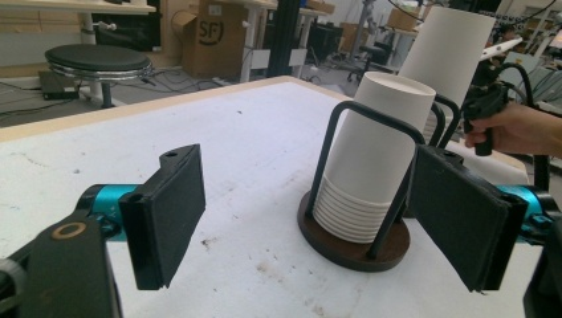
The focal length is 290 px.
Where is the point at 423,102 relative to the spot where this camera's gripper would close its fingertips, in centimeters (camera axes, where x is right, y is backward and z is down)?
(8.9, -8.5, -4.6)

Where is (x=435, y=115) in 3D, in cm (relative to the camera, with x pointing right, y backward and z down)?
(14.1, -26.2, -3.9)

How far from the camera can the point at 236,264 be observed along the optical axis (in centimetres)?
22.2

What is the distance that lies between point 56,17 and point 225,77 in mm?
1321

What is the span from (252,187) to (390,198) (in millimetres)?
142

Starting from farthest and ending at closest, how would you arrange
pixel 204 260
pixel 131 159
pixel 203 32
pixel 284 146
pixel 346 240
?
pixel 203 32
pixel 284 146
pixel 131 159
pixel 346 240
pixel 204 260

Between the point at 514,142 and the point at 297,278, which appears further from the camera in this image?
the point at 514,142

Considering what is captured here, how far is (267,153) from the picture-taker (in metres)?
0.380

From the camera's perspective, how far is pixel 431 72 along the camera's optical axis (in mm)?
261

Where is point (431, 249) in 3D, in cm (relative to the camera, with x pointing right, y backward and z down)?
(14.5, -27.7, 8.8)

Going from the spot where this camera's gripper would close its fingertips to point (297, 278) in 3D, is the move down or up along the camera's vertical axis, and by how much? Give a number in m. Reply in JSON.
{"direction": "down", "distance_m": 0.085}

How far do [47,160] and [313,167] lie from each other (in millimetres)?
288

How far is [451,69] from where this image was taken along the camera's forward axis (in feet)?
0.834

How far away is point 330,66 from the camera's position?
12.536ft

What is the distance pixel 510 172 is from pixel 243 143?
45.7cm

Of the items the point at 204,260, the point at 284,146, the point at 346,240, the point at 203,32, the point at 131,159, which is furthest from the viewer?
the point at 203,32

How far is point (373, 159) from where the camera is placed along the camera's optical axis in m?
0.215

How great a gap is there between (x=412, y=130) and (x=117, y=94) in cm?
220.6

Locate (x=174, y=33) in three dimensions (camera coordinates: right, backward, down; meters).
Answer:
(-0.972, -2.602, -1.139)

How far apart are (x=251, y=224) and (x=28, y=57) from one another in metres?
2.031

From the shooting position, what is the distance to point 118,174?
0.288 m

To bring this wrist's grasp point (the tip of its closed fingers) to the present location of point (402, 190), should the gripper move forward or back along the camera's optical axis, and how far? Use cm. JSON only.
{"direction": "forward", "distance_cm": 8.7}

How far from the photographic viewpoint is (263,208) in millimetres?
283

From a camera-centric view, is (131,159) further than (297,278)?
Yes

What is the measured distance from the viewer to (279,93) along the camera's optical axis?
603mm

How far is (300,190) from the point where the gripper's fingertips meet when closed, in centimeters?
21.1

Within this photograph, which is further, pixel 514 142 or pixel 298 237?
pixel 514 142
